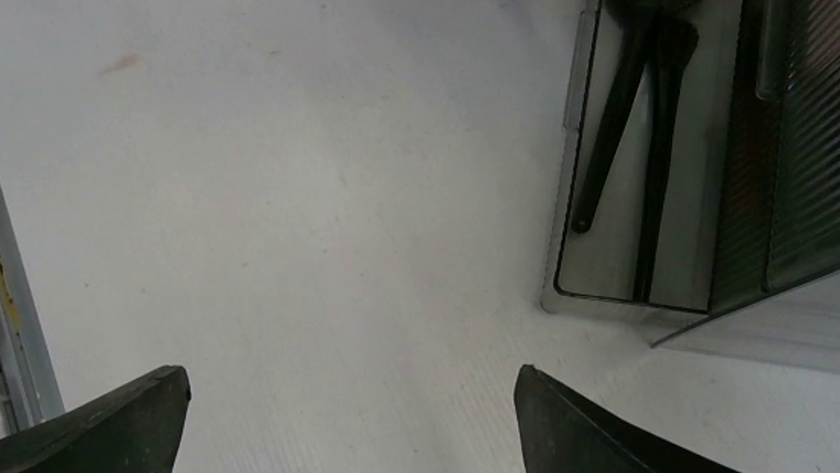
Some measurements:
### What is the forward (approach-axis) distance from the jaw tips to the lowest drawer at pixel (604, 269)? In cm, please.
Close to 15.3cm.

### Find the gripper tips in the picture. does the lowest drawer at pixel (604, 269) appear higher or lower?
The lowest drawer at pixel (604, 269) is higher in the picture.

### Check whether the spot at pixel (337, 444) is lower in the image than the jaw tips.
Yes.

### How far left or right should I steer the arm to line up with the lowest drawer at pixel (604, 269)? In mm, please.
135mm to the right, more or less.

